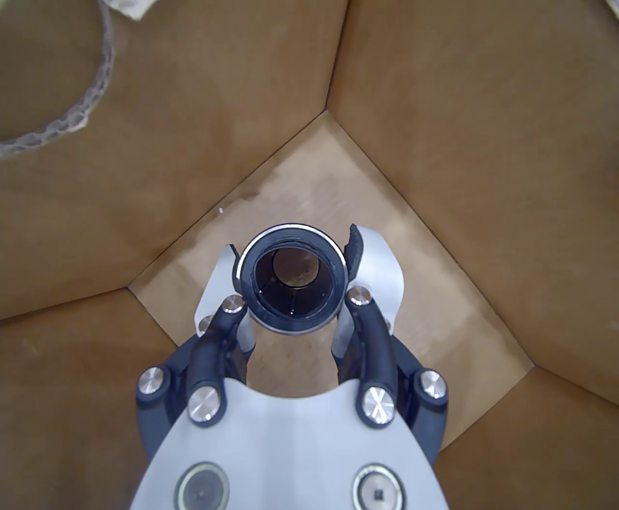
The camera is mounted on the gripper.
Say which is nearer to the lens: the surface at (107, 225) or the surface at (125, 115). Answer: the surface at (125, 115)
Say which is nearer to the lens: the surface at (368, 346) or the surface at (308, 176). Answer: the surface at (368, 346)
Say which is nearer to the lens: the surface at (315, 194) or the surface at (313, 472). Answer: the surface at (313, 472)
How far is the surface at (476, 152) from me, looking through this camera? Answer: 3.9 in
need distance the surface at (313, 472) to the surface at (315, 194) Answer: 6.4 in
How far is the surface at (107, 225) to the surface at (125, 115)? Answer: 2.3 in
